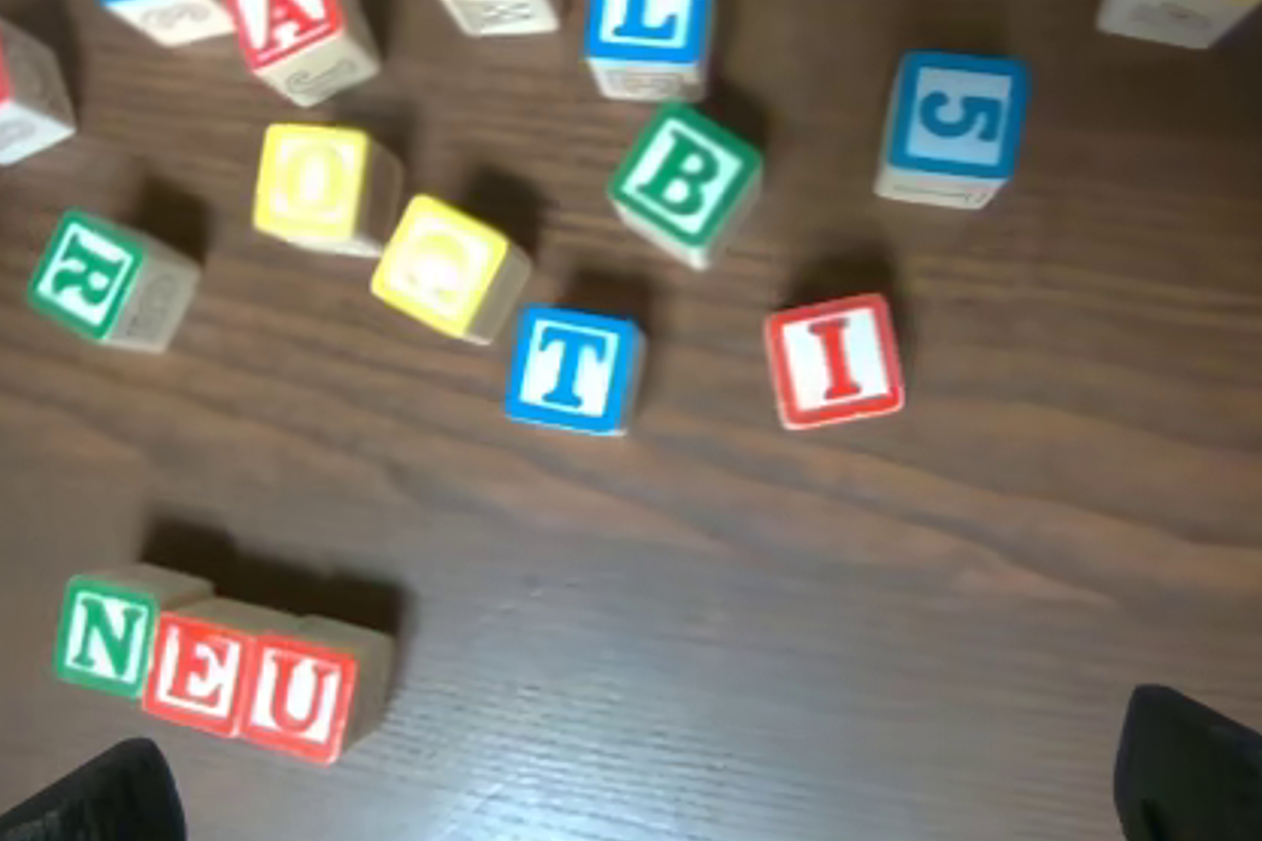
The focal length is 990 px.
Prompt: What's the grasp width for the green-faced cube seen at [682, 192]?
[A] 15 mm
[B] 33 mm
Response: B

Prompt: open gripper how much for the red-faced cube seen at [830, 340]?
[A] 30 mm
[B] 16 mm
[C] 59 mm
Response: A

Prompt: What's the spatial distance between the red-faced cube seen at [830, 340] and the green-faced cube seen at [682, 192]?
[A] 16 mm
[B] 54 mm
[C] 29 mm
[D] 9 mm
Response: B

